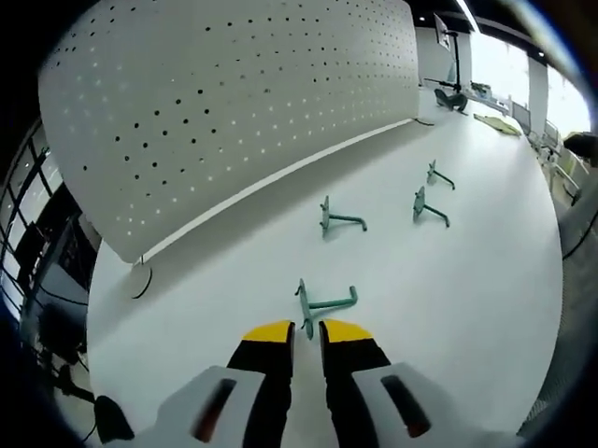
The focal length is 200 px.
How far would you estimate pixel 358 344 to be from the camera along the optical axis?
2.83 inches

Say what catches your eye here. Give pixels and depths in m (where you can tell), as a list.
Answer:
- white perforated mounting plate (234, 103): 0.184 m
- white table (448, 308): 0.114 m
- thin cable (149, 283)

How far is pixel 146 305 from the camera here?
15.7 centimetres

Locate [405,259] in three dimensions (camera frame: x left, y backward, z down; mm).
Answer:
(-88, -154, 27)

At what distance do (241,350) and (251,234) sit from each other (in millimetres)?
147

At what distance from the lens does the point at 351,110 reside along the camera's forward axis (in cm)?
29.2

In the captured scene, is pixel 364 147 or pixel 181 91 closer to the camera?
pixel 181 91

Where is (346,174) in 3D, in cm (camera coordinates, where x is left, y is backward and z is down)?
(-5.8, -26.1, -7.5)

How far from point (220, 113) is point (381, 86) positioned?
316 millimetres

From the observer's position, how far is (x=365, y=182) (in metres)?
0.24

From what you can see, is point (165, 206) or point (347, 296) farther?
point (165, 206)

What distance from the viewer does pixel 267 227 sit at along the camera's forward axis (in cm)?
21.1

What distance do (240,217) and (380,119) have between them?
344 mm

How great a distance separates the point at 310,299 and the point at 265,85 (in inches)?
9.44

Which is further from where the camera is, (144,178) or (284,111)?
(284,111)

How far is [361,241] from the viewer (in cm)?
17.7

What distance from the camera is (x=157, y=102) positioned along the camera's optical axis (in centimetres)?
12.9

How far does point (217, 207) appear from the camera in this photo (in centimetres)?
24.4
